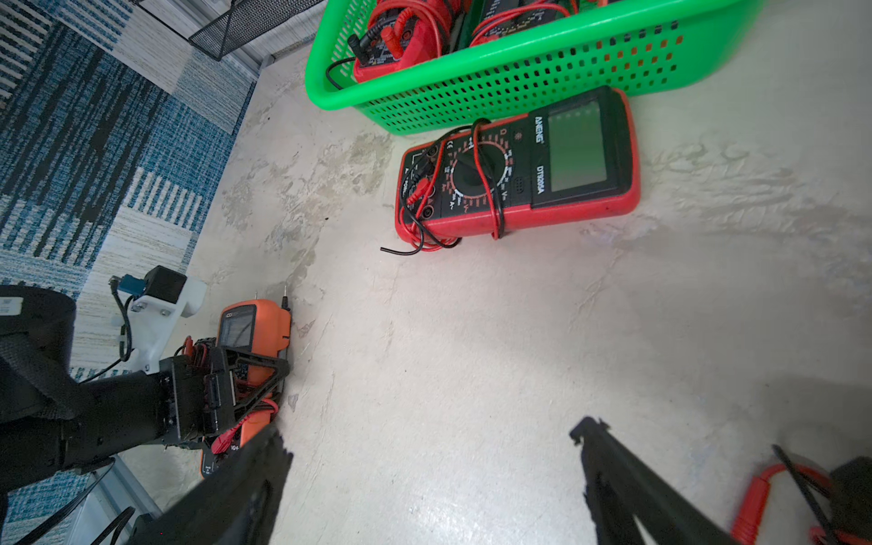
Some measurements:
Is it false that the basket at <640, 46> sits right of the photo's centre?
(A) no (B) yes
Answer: A
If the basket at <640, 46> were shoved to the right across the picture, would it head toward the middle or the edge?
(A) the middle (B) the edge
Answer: B
